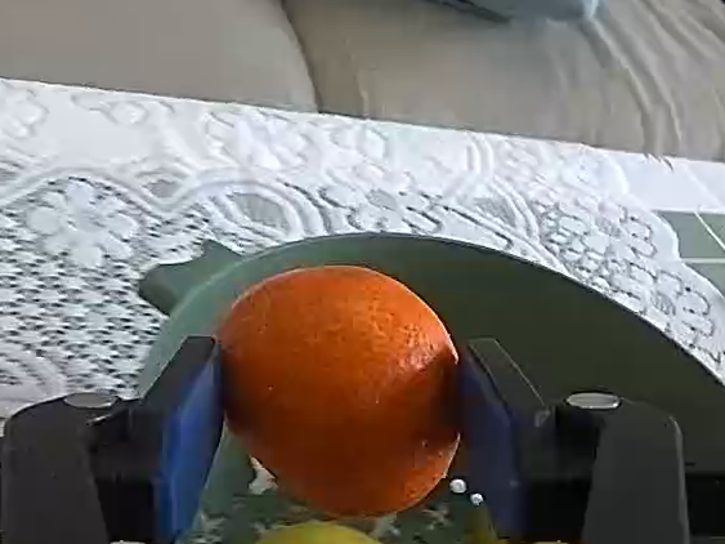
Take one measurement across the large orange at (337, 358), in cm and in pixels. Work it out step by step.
Real span ≈ 3.7 cm
Edge pixels: (334, 268), (343, 515)
Span in the image = sqrt((343 - 334)^2 + (515 - 268)^2) = 247 px
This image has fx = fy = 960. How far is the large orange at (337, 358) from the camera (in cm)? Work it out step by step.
Depth = focal length * real span / span in the image = 960 * 3.7 / 247 = 14.4 cm
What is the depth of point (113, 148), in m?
0.451
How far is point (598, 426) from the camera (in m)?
0.105
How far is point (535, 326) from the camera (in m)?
0.316
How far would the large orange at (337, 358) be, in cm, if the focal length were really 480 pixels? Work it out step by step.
Depth = focal length * real span / span in the image = 480 * 3.7 / 247 = 7.2 cm
